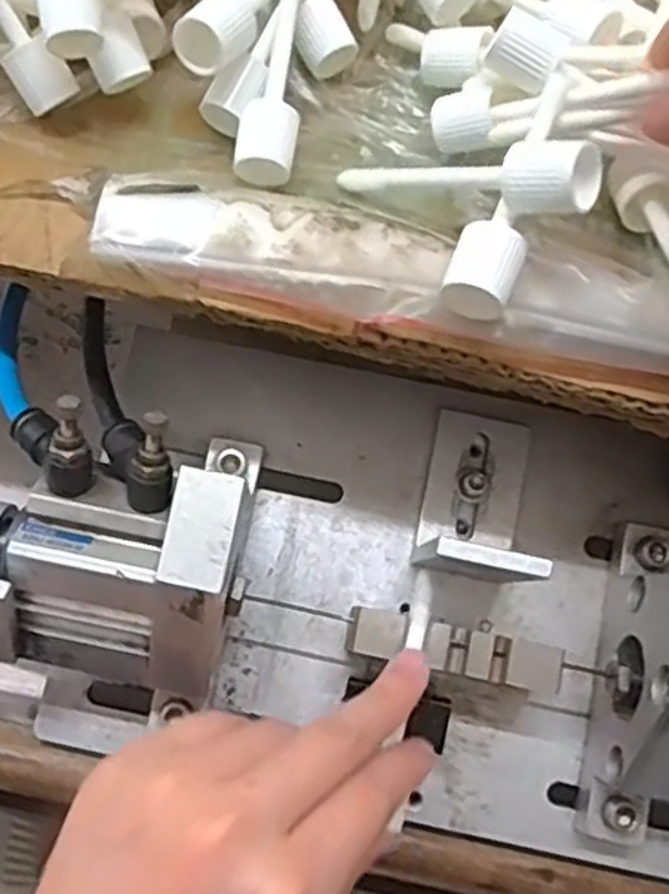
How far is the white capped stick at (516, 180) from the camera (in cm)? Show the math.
Edges: (336, 178), (602, 178)
Actual size: about 7.8 cm
Size in pixels = 602 - 336 = 266 px
Focal length: about 860 px
Distance from the camera = focal length * actual size / size in pixels = 860 * 7.8 / 266 = 25.2 cm
